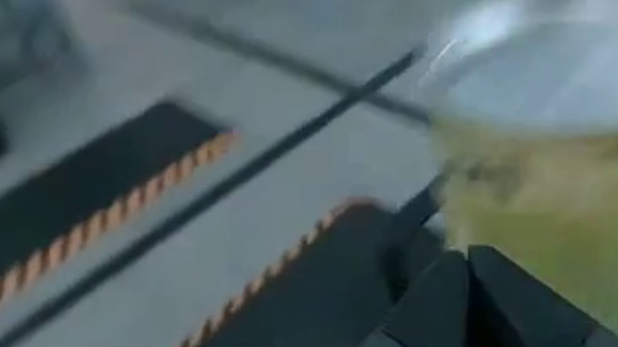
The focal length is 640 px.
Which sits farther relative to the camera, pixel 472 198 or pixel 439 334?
pixel 472 198

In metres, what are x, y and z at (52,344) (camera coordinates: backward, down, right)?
(-1.497, 0.374, -0.553)

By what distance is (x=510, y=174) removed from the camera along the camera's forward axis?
0.512 ft

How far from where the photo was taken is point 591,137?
0.456 feet

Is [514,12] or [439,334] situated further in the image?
[514,12]

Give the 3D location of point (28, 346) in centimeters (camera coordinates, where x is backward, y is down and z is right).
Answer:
(-151.1, 38.0, -60.8)

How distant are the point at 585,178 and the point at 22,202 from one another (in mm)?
2001

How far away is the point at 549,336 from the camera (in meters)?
0.069

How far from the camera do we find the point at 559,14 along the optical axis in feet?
0.530

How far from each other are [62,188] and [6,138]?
0.422m

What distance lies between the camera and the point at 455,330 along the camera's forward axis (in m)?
0.072

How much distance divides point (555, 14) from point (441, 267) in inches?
3.91

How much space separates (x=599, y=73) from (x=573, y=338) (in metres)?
0.090

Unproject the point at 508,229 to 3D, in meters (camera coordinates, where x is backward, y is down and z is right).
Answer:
(-0.168, 0.015, 0.054)

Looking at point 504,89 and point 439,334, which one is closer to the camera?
point 439,334

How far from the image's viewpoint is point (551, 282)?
0.172m

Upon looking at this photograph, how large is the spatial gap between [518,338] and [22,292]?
69.23 inches

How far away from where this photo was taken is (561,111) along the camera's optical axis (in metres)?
0.140

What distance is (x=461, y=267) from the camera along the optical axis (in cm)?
9.4

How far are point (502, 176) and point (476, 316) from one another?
79 millimetres

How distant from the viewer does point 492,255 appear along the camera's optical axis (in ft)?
0.322
